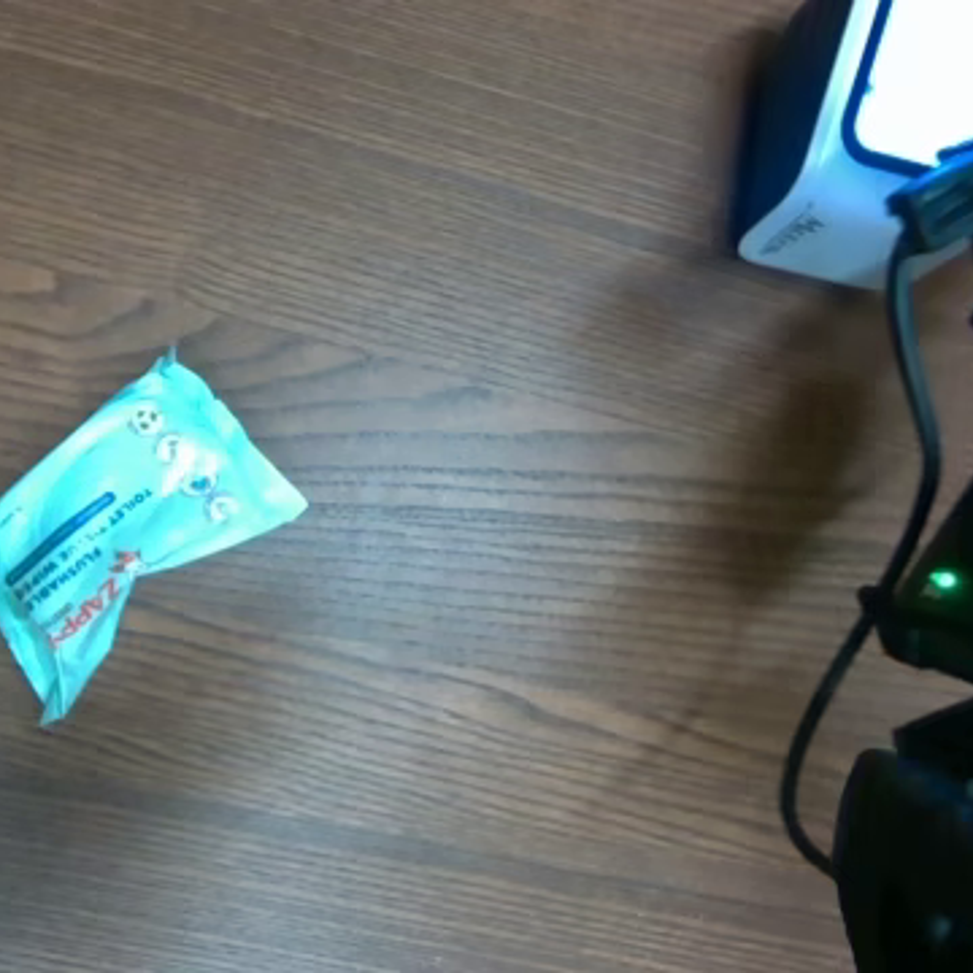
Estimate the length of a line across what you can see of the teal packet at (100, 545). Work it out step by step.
Physical size ≈ 12.0 cm
Edges: (0, 632), (242, 425)
Apparent size = √((242 − 0)² + (632 − 425)²) = 318 px
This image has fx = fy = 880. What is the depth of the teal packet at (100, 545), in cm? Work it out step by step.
Distance from the camera = focal length × physical size / apparent size = 880 × 12.0 / 318 = 33.2 cm
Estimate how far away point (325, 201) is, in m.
0.38
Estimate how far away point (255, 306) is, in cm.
36.8
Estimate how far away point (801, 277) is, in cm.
41.3
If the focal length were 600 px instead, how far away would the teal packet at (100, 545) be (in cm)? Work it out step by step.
Distance from the camera = focal length × physical size / apparent size = 600 × 12.0 / 318 = 22.6 cm
